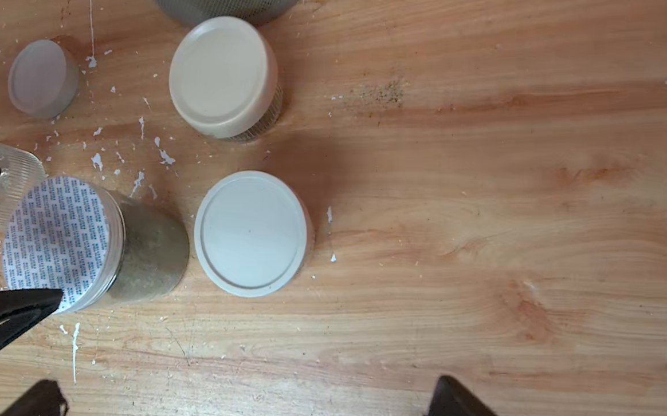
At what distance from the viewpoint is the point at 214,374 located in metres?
0.322

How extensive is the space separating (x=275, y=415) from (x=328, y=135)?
0.219 metres

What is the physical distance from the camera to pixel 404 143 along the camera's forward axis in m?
0.335

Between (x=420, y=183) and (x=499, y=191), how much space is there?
0.056 m

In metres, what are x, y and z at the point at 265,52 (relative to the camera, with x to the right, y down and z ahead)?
(-0.049, -0.105, 0.266)

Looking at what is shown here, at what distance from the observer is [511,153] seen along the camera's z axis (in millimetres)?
330

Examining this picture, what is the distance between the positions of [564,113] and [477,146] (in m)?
0.064

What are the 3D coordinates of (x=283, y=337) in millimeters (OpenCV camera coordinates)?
(-44, 99, 323)

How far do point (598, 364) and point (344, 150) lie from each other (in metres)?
0.219

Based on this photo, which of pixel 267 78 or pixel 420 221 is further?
pixel 420 221

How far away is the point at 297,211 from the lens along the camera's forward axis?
0.836 ft

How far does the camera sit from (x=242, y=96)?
0.265m

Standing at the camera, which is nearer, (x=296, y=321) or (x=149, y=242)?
(x=149, y=242)

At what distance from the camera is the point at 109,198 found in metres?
0.230

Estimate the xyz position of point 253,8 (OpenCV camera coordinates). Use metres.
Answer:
(-0.074, -0.172, 0.339)

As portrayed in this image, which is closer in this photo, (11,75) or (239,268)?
(239,268)

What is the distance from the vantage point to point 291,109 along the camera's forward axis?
1.128 ft

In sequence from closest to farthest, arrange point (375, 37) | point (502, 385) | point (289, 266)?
point (289, 266) < point (502, 385) < point (375, 37)

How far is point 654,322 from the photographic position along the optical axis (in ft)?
1.029

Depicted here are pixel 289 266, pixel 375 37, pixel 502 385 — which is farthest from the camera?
pixel 375 37

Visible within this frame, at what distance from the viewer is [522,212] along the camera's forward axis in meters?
0.325

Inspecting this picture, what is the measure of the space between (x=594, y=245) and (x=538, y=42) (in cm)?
14.8

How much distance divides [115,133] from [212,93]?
15.9cm
